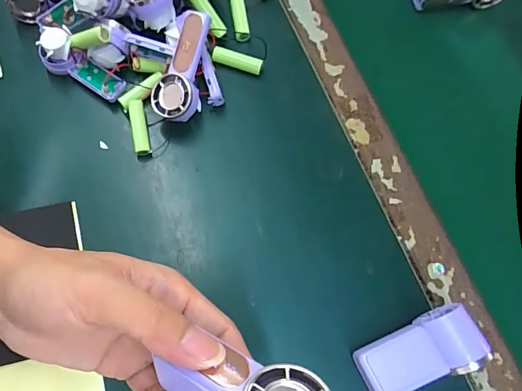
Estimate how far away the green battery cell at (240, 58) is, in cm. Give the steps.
Edges: (211, 53), (262, 69)
Real size ≈ 5.3 cm
Apparent size = sqrt((262 - 211)^2 + (69 - 53)^2) = 53 px
Focal length ≈ 390 px
Depth = focal length * real size / apparent size = 390 * 5.3 / 53 = 39.0 cm
